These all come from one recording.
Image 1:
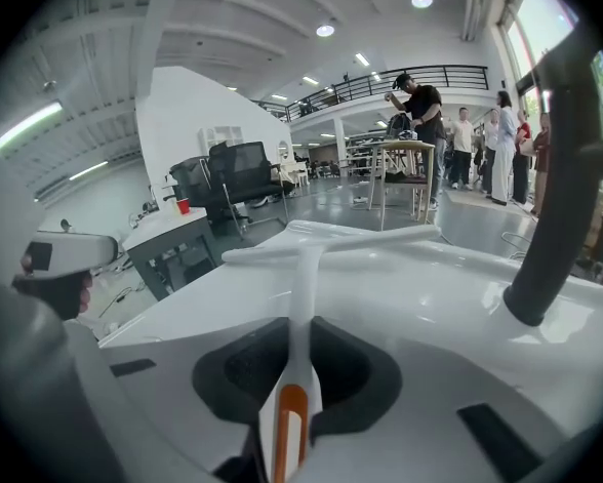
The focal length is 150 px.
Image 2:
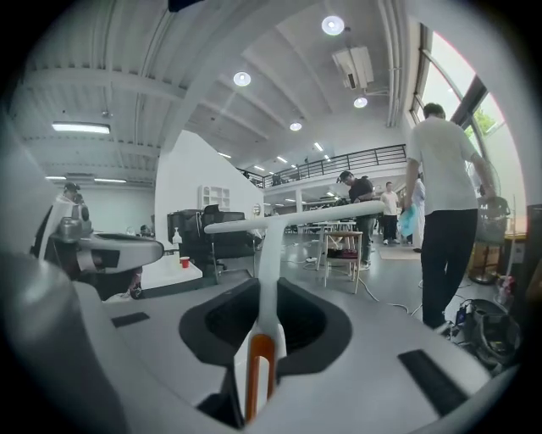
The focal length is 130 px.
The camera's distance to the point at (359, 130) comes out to 14.1 feet.
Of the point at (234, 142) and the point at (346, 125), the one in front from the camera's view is the point at (346, 125).
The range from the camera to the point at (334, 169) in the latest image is 17.7 feet.
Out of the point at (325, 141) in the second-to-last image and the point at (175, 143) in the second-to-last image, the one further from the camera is the point at (325, 141) in the second-to-last image.
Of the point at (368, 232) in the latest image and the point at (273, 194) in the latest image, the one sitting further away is the point at (273, 194) in the latest image.
